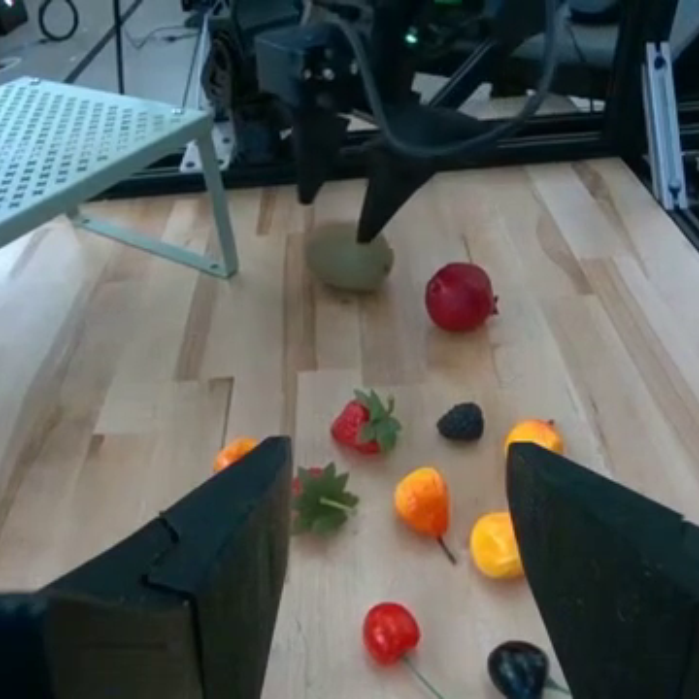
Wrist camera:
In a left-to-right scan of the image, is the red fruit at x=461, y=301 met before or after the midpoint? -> After.
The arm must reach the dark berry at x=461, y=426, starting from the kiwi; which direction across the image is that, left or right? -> Right.
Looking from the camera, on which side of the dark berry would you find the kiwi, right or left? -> Left.
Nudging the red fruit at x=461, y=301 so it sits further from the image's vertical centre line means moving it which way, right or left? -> Right.
